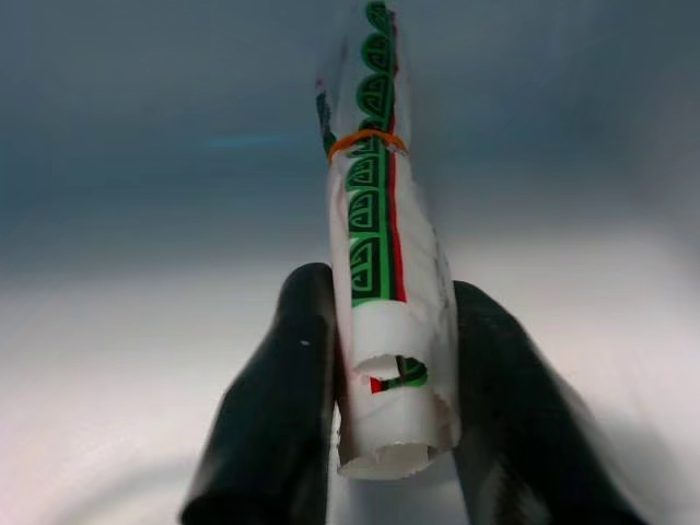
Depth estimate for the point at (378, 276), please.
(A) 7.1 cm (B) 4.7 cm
(A)
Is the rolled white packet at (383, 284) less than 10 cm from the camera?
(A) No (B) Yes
(B)
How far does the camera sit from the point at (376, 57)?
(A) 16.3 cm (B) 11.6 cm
(B)
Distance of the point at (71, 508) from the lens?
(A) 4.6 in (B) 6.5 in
(A)
